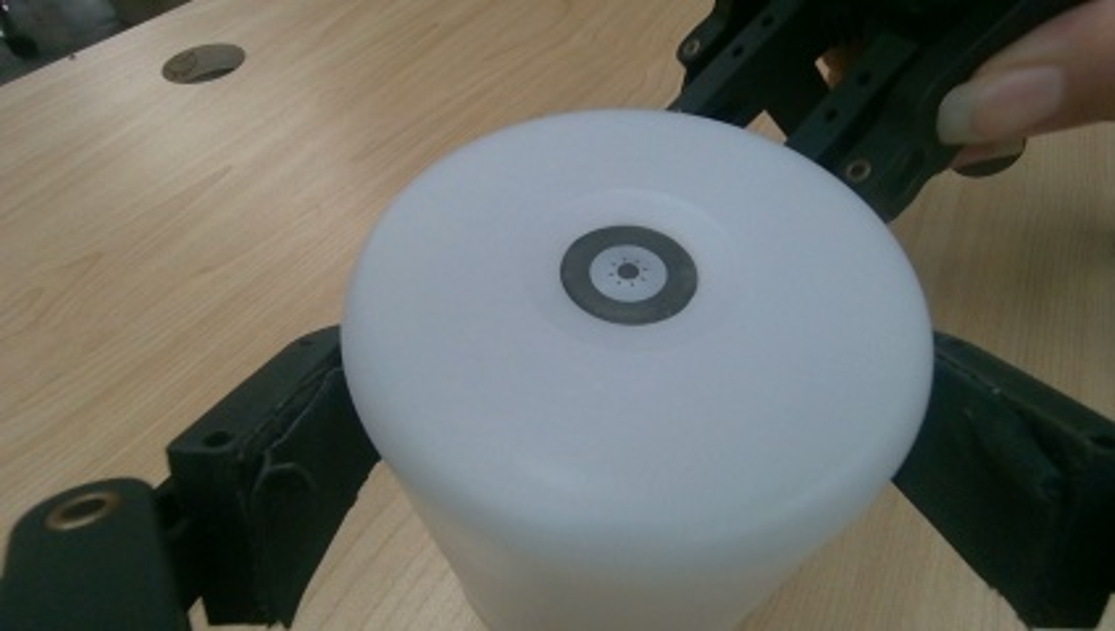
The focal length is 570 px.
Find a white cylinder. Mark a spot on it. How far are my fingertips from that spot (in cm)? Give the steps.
Where the fingertips would meet: at (609, 348), depth ≈ 11.2 cm
White cylinder: at (637, 337), depth ≈ 6.3 cm
Forward = object depth − fingertip depth = 6.3 − 11.2 = -4.9 cm
Right of the fingertips ≈ -0.2 cm
Down from the fingertips ≈ -0.4 cm
Total distance = √(forward² + right² + down²) = √((-4.9)² + (-0.2)² + (-0.4)²) = 4.9 cm
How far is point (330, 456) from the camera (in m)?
0.076
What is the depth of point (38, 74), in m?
0.345
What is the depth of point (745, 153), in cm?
8.2
